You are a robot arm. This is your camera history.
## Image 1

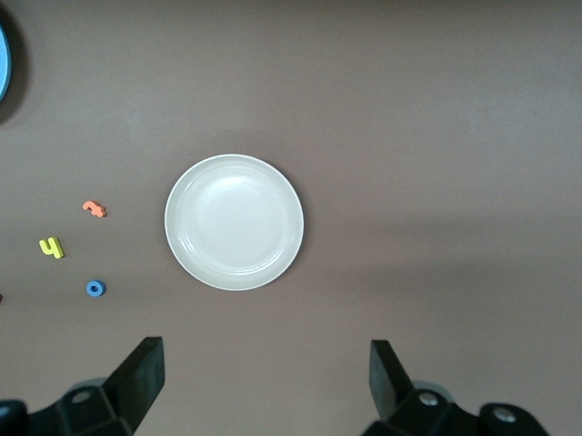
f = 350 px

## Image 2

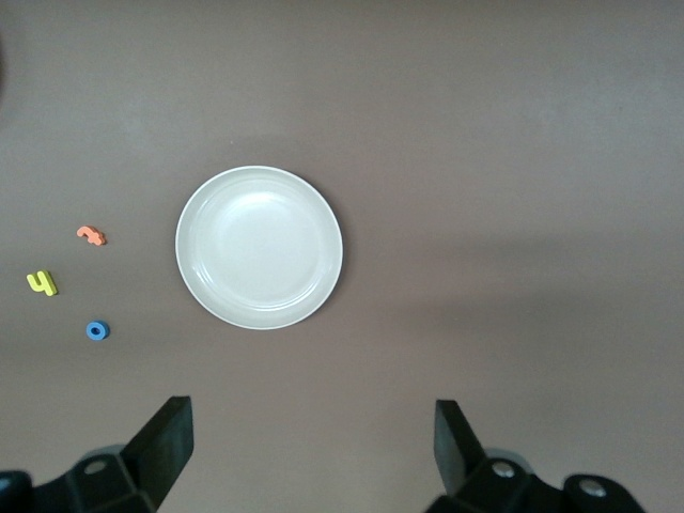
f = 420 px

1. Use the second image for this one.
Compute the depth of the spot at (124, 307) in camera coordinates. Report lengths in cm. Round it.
roughly 53 centimeters
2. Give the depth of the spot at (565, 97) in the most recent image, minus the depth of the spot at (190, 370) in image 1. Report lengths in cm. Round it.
-9 centimeters
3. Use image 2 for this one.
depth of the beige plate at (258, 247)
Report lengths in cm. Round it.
roughly 51 centimeters
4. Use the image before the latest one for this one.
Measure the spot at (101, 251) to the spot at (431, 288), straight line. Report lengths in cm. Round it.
roughly 51 centimeters
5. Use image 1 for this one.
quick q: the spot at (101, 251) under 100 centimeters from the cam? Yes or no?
yes
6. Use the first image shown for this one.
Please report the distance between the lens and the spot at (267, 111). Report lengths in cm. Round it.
roughly 50 centimeters
